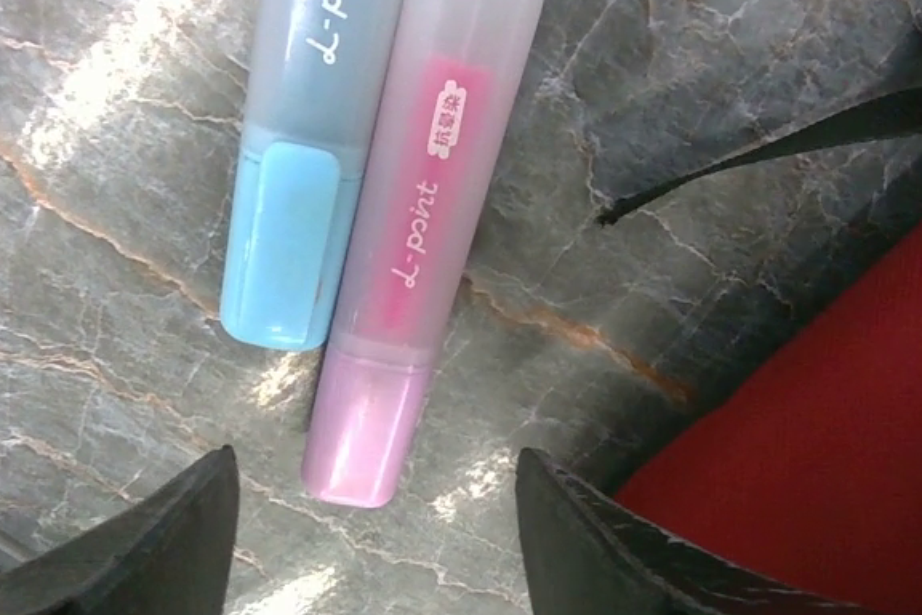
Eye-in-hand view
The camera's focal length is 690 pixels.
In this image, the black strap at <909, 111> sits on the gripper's right.
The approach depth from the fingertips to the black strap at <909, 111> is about 0.041 m.
